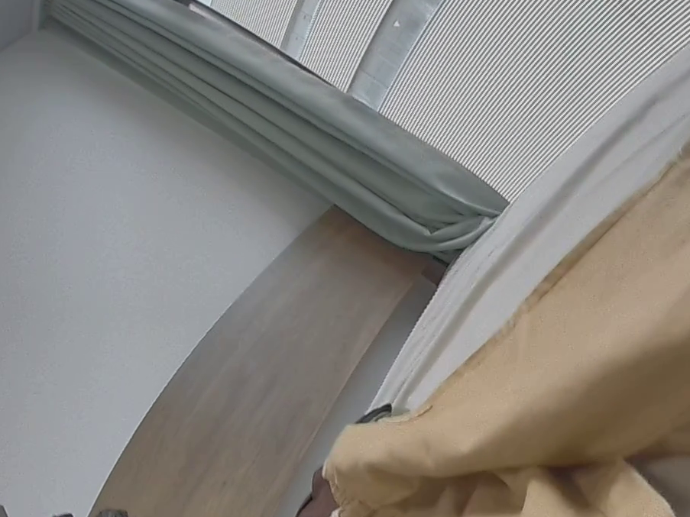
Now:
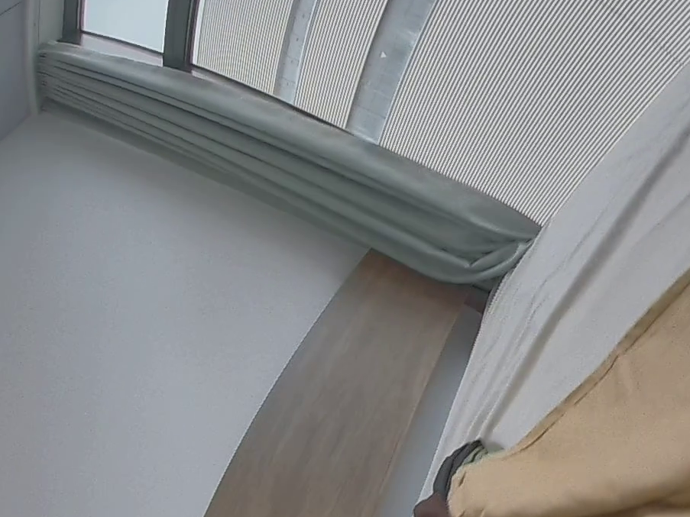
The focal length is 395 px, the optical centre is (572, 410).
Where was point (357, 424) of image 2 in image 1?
[288, 382]
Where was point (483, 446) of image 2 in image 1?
[390, 410]
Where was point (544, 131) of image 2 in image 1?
[525, 105]
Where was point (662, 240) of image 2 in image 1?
[597, 198]
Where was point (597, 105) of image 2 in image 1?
[583, 86]
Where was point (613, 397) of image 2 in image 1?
[506, 357]
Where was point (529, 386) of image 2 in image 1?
[448, 352]
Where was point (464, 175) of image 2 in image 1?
[438, 141]
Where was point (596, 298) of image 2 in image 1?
[525, 261]
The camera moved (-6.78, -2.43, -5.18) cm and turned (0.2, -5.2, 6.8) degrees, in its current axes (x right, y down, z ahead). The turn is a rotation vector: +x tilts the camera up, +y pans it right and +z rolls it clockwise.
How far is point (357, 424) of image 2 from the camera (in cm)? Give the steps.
Same point in image 1: (288, 382)
Lens distortion: too large to triangulate
Estimated depth ≈ 99.4 cm
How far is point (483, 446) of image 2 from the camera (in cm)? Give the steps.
Same point in image 1: (390, 410)
Lens distortion: too large to triangulate
Estimated depth ≈ 60.2 cm
